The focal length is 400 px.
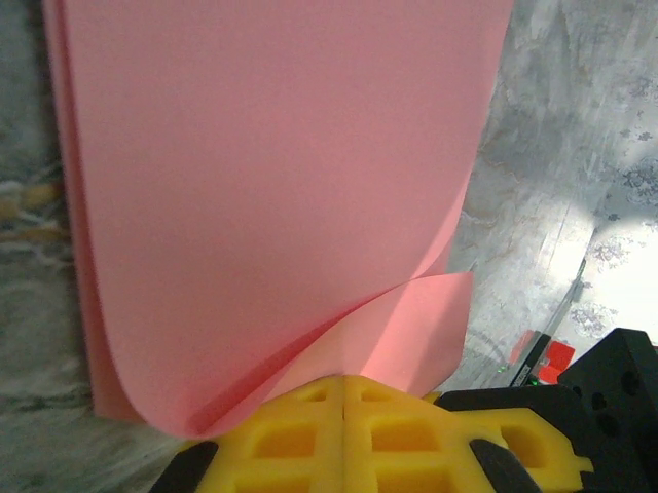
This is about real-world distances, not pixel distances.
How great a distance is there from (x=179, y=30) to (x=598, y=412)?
13.2cm

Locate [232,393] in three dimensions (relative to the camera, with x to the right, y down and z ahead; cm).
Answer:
(-1.7, 2.4, 6.7)

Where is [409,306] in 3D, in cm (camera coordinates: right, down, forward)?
(2.0, 1.6, 10.8)

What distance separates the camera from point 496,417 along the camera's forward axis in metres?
0.111

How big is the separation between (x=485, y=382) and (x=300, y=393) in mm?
229

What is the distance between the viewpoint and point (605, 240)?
1.961 feet

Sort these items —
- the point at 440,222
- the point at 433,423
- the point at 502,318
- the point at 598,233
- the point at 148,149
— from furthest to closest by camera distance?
the point at 598,233
the point at 502,318
the point at 440,222
the point at 433,423
the point at 148,149

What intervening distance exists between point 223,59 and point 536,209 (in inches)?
7.88

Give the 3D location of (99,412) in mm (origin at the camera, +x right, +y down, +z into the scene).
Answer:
(-29, 21, 50)

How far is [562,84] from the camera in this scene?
0.551ft

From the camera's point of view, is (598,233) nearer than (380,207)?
No

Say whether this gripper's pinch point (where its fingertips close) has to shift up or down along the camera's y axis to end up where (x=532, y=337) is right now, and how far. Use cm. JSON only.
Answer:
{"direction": "down", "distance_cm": 5.4}

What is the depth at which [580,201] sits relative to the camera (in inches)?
13.32

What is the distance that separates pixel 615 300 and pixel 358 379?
0.681 metres

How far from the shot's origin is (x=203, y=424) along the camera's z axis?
0.209 feet

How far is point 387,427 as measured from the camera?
0.071 m

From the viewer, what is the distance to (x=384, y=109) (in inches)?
2.97

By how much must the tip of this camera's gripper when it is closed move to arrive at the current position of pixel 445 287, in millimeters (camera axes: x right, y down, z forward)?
(33, -23, 30)

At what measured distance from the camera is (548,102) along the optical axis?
0.526 feet

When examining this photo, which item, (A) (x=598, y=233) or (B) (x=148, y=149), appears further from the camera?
(A) (x=598, y=233)

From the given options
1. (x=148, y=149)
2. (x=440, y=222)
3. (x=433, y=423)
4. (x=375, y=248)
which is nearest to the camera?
(x=148, y=149)

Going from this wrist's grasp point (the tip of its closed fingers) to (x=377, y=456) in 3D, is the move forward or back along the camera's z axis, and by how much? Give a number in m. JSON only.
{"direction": "back", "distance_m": 0.034}

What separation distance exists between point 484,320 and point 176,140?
0.190m

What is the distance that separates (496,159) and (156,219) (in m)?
0.117

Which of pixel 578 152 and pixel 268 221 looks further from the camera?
pixel 578 152

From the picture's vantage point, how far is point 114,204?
43mm

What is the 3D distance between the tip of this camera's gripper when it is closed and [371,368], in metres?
0.013
